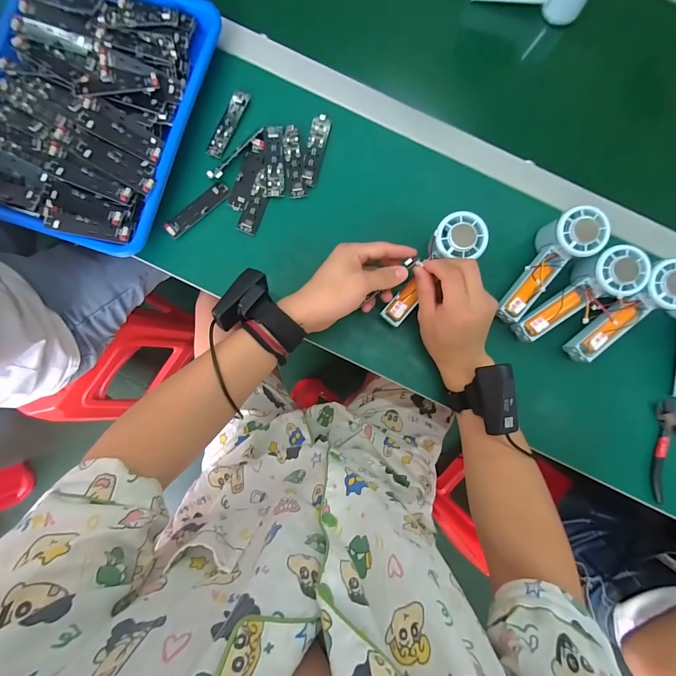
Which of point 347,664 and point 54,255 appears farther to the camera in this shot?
point 54,255

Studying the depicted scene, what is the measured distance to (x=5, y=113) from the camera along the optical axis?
1.359 ft

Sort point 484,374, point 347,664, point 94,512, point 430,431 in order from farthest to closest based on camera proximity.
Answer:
point 430,431 > point 484,374 > point 94,512 > point 347,664

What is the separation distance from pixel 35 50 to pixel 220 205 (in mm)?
280

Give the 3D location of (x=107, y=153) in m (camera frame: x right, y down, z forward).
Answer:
(-0.268, -0.214, 0.398)

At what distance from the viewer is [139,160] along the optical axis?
0.407m

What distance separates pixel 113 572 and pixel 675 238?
27.79 inches

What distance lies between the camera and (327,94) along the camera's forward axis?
46.1cm

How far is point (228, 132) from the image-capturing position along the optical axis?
44.5 centimetres

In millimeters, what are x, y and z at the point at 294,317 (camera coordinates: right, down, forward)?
(-44, -21, 346)

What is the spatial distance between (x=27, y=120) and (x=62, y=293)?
28.5 centimetres

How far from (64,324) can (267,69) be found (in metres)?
0.532

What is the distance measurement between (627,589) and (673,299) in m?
0.469

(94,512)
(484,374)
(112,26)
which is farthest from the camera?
(112,26)

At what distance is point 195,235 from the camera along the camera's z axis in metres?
0.438

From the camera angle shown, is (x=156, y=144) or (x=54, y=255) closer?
(x=156, y=144)

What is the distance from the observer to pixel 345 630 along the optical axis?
206 mm

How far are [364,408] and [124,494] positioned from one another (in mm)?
417

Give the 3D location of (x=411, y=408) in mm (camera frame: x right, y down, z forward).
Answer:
(127, 123, 593)

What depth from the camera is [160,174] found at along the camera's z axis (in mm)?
414

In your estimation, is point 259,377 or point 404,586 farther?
point 259,377

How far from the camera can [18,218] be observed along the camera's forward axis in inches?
15.99

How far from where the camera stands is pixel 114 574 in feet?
0.806
